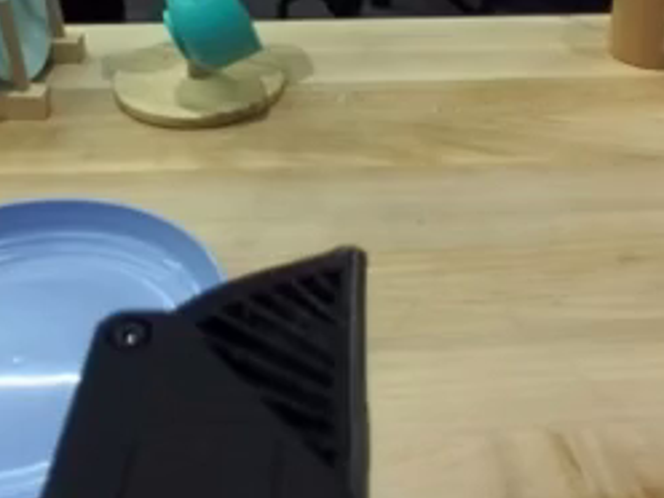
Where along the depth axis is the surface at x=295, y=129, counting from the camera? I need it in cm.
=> 55.0 cm
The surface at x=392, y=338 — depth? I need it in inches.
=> 16.6 in
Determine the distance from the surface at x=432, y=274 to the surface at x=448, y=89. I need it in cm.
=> 16.8 cm
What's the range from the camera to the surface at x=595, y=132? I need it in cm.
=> 53.9 cm
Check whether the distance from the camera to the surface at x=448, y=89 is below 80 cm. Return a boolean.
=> true
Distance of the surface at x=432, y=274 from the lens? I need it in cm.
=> 45.3 cm
